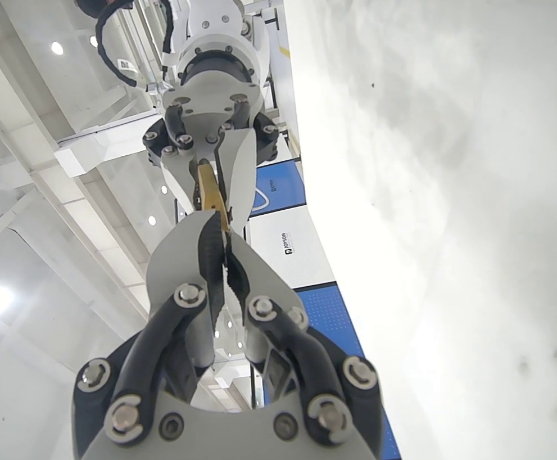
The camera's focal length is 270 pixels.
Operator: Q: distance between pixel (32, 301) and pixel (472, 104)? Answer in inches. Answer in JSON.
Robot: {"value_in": 157.5}
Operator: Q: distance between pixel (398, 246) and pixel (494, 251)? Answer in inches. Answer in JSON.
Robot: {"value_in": 4.8}
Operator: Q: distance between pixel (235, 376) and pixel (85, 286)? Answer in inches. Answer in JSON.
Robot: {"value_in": 120.9}
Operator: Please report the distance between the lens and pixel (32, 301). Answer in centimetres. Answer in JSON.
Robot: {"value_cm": 267.0}
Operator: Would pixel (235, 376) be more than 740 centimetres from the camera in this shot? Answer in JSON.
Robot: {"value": false}
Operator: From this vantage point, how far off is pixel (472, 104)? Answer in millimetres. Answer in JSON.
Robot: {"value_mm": 146}
